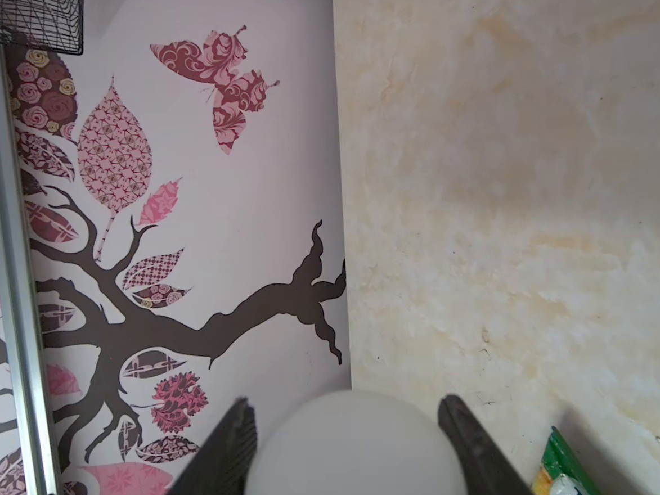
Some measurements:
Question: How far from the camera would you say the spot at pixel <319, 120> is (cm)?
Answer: Its depth is about 64.8 cm.

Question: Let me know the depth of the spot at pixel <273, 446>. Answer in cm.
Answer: Roughly 8.5 cm.

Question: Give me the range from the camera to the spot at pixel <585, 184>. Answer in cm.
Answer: 26.7 cm, roughly.

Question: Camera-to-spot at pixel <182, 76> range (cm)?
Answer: Estimated at 54.8 cm.

